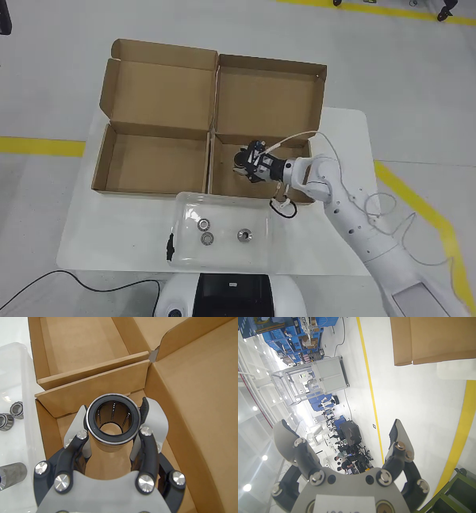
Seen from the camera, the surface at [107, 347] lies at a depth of 26.8 cm.
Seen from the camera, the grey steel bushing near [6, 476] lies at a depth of 15.7 cm.
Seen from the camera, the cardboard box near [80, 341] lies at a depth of 26.6 cm.
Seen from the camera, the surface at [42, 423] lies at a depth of 16.8 cm.
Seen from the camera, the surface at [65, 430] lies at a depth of 22.3 cm.
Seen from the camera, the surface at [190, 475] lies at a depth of 19.7 cm.
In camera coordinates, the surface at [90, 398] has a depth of 21.0 cm.
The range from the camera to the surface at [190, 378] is 16.7 cm.
